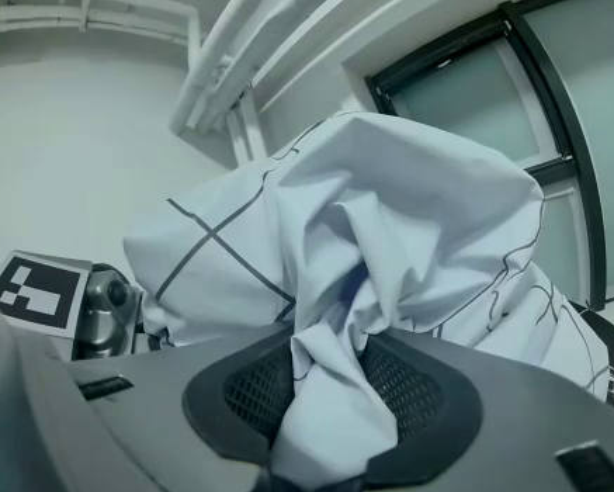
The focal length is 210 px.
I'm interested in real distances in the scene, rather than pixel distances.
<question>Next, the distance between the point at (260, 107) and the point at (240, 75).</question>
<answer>Roughly 39.6 centimetres in a straight line.</answer>
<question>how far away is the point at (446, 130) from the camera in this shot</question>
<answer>The point at (446, 130) sits about 86.1 centimetres away.</answer>
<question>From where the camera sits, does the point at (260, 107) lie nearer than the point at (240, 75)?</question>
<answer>no</answer>
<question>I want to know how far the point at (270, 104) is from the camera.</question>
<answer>123.0 centimetres, roughly.</answer>
